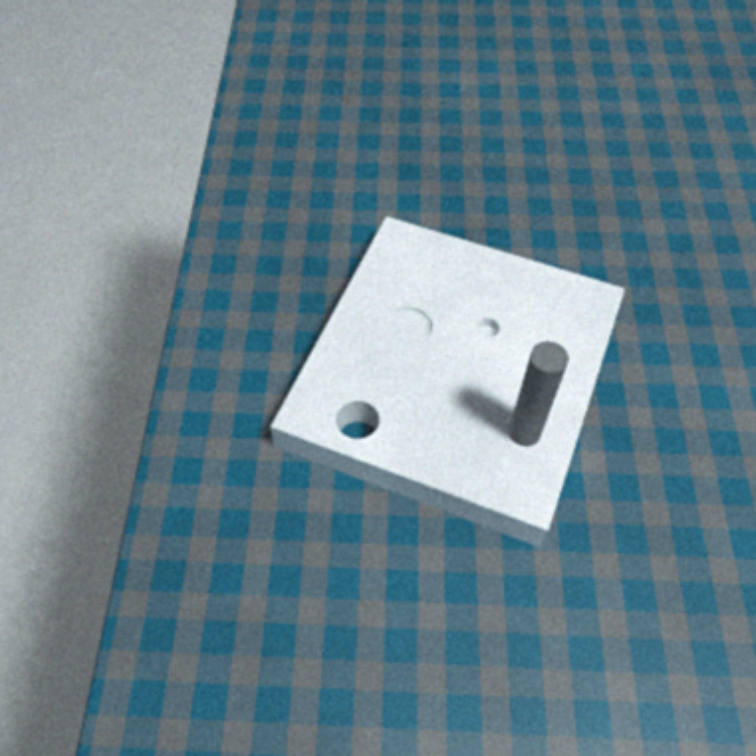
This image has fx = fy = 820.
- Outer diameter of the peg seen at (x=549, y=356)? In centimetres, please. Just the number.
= 1.5
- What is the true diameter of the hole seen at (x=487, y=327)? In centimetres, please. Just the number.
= 1.2
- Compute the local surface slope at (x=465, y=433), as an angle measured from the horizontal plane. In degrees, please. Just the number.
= 0
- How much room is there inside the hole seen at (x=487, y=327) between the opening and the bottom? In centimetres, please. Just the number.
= 0.7
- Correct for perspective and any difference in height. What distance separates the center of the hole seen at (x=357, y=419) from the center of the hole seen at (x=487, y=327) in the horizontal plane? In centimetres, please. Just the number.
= 8.3
